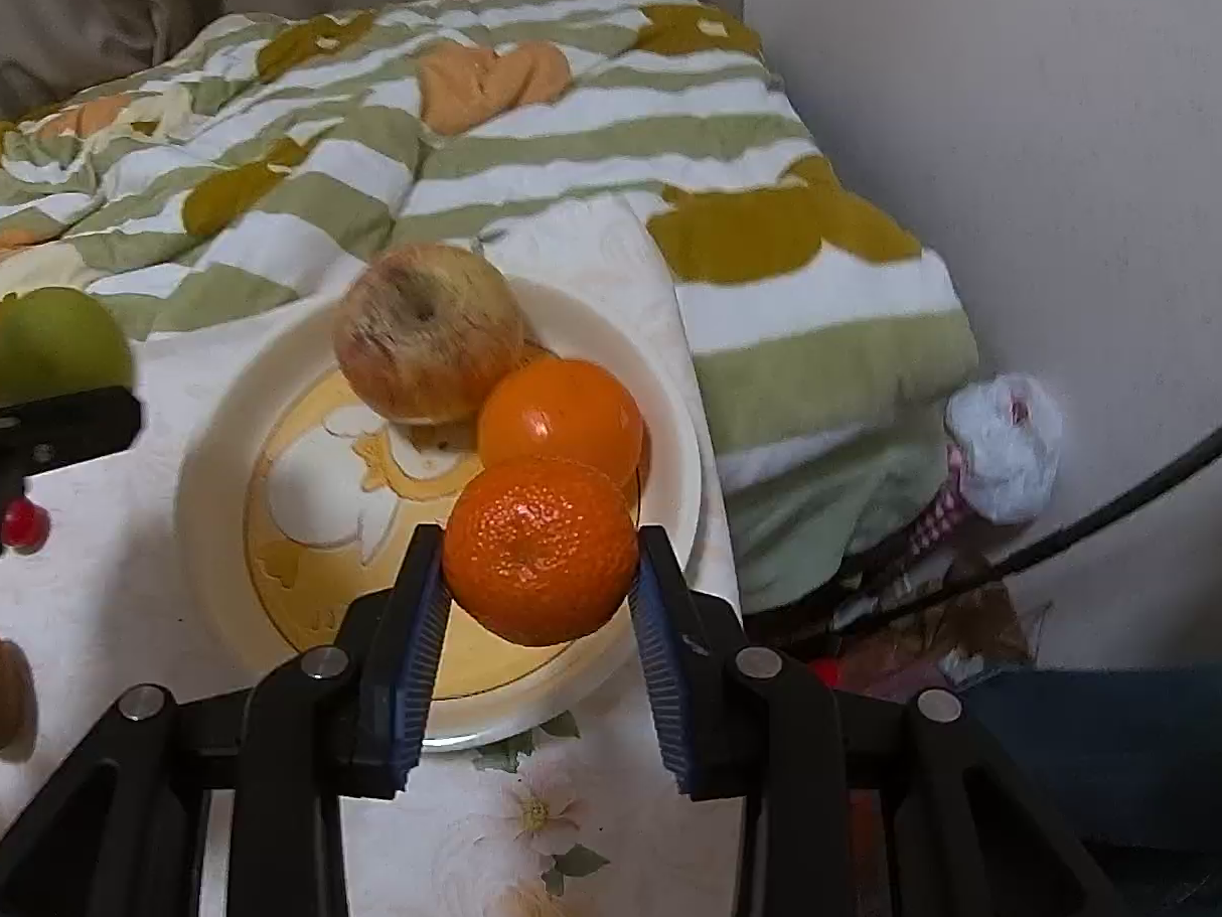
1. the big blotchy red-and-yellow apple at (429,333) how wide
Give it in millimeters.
about 65mm
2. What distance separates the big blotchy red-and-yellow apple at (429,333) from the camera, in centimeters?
about 21cm
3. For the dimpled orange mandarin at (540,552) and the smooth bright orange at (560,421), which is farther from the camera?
the smooth bright orange
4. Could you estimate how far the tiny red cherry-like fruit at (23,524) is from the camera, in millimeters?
about 231mm
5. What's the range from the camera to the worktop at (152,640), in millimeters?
about 214mm
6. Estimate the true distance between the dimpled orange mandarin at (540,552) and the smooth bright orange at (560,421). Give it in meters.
about 0.11m
